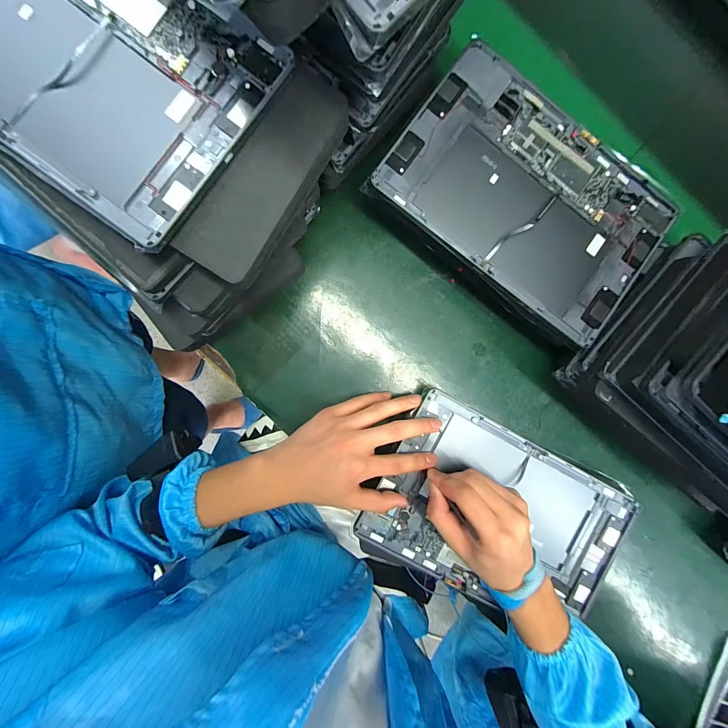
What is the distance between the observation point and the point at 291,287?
330 millimetres

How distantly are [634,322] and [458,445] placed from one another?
0.634 feet

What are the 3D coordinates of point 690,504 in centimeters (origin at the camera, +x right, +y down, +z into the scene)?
(37.6, 16.2, 35.4)

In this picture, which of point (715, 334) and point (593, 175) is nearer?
point (715, 334)

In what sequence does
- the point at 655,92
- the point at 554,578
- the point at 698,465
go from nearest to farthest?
1. the point at 698,465
2. the point at 554,578
3. the point at 655,92

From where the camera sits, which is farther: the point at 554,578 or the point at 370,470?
the point at 554,578

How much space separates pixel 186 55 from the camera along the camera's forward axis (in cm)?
20.9

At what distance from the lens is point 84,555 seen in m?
0.251

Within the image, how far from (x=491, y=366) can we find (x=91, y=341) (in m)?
0.428

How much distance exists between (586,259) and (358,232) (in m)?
0.228

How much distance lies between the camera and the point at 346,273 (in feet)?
1.092

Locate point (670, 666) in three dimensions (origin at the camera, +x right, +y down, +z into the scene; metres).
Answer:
(0.353, 0.349, 0.355)

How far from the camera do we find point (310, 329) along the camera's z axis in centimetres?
33.0

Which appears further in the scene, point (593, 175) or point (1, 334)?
point (593, 175)

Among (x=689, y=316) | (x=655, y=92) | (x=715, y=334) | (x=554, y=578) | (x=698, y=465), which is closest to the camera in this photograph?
(x=715, y=334)

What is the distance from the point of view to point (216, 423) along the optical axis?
919mm

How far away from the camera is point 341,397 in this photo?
1.096ft

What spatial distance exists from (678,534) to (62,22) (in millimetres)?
722

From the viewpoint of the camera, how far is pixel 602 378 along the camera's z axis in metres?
0.263

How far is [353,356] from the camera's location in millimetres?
333

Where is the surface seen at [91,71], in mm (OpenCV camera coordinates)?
(-184, -198, 208)

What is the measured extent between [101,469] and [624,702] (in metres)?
0.502

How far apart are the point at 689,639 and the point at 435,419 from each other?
39.5cm
